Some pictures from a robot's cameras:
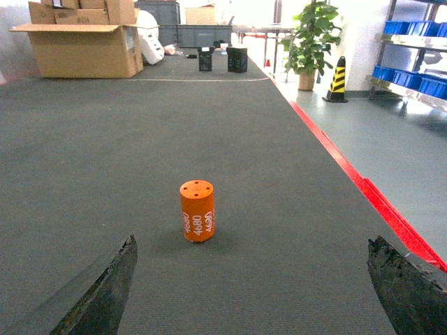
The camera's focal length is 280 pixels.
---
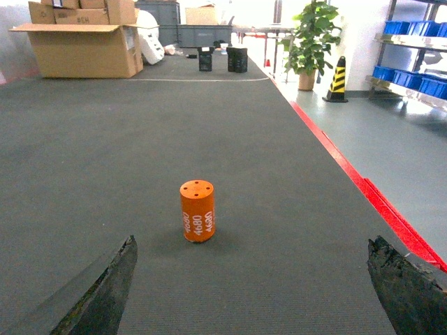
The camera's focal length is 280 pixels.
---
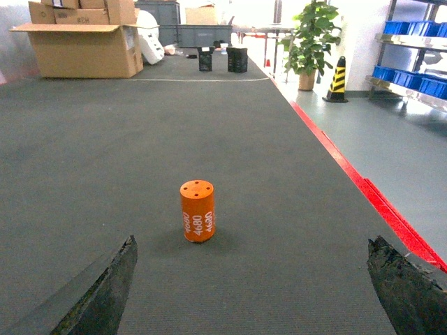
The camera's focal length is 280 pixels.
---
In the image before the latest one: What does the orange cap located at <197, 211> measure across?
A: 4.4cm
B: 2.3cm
A
